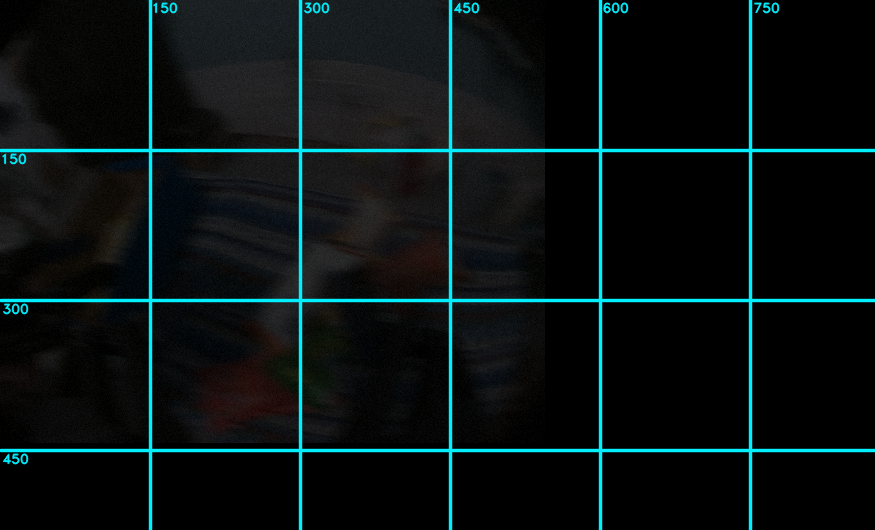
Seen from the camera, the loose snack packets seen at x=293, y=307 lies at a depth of 21.0 cm.
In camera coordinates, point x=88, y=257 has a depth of 32.9 cm.
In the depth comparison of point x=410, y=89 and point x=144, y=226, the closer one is point x=144, y=226.
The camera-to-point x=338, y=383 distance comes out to 15.1 cm.
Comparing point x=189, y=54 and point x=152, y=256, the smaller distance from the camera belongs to point x=152, y=256.
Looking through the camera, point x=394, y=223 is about 22.9 cm away.
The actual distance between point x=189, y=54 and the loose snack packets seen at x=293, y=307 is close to 98.6 cm.
